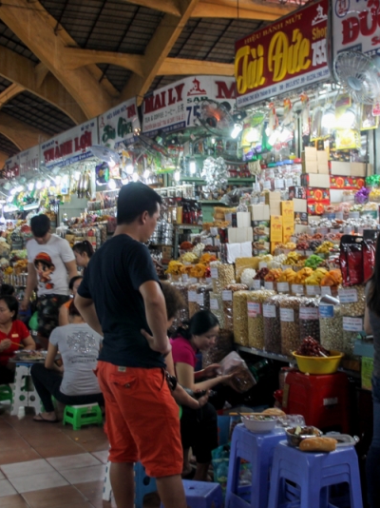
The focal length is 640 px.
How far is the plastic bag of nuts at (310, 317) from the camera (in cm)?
431.2
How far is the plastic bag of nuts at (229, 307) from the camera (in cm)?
519.1
